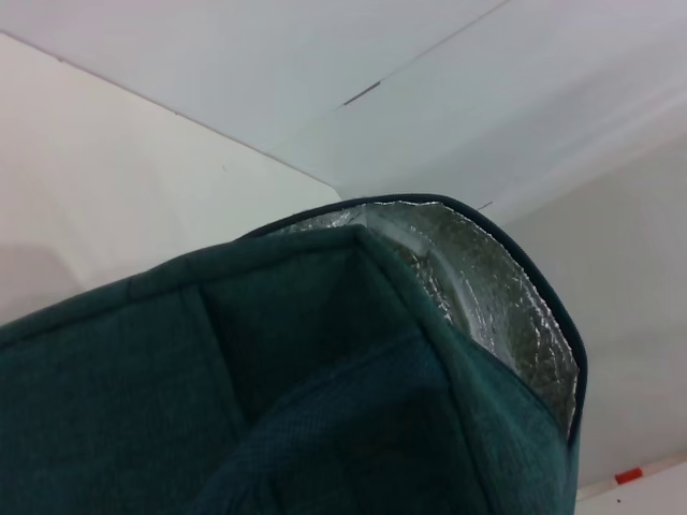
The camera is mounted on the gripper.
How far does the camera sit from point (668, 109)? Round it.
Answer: About 44 inches from the camera.
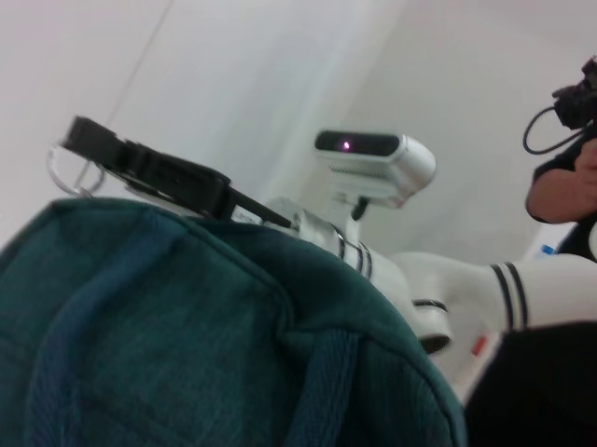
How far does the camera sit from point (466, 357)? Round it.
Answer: About 64 inches from the camera.
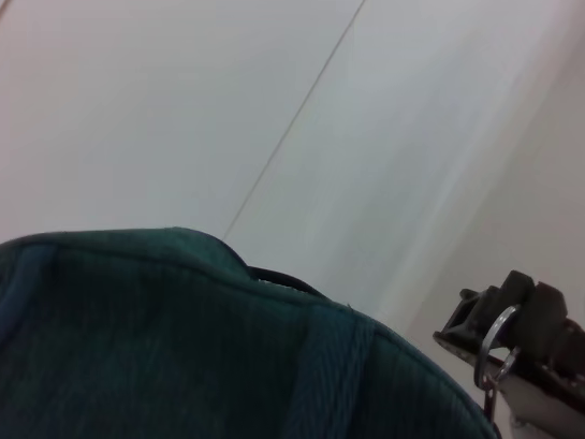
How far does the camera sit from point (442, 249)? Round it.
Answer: About 57 inches from the camera.
